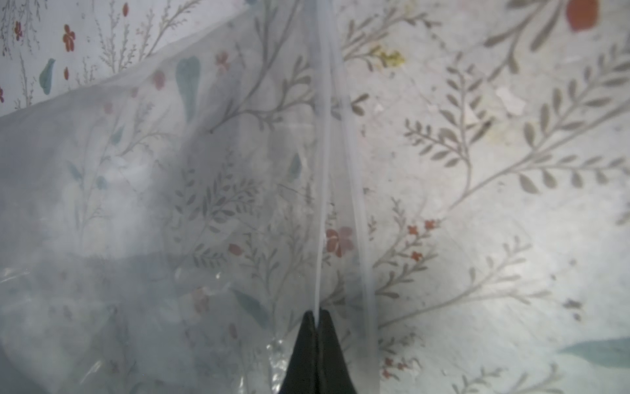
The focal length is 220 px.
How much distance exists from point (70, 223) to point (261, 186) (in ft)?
0.686

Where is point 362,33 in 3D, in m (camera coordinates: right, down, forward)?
(0.018, -0.059, 0.086)

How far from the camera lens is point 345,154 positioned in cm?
9.5

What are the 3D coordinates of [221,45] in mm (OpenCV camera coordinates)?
(-47, -71, 111)

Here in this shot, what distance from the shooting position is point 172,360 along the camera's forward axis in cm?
16.3

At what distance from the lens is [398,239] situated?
9.1 centimetres

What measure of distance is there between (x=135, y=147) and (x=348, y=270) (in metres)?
0.156

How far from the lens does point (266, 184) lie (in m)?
0.112

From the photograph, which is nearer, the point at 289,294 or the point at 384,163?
the point at 384,163

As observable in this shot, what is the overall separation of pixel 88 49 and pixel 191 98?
10.3 cm

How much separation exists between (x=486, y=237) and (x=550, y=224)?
0.69 inches

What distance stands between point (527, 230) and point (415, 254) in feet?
0.120

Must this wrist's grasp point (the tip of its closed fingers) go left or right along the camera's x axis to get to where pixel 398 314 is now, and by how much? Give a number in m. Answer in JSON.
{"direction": "right", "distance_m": 0.036}

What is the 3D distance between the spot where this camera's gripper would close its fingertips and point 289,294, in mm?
25

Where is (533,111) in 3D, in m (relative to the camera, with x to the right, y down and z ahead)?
(0.069, -0.025, 0.070)

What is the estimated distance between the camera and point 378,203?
0.092 metres

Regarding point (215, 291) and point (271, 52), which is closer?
point (271, 52)

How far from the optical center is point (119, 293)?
0.589 feet

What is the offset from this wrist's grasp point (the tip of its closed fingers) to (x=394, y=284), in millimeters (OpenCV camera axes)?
(34, -16, 0)

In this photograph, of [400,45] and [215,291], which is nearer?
[400,45]

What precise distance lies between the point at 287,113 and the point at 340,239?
60 millimetres

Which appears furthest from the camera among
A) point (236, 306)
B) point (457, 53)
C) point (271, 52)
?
point (236, 306)

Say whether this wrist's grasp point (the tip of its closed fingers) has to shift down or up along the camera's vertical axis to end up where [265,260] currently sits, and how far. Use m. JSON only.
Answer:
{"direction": "up", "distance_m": 0.019}

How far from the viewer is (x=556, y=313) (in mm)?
74

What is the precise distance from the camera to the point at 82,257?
7.66 inches

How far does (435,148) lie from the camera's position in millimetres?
82

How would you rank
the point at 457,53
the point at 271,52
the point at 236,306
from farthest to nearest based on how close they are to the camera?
the point at 236,306
the point at 271,52
the point at 457,53
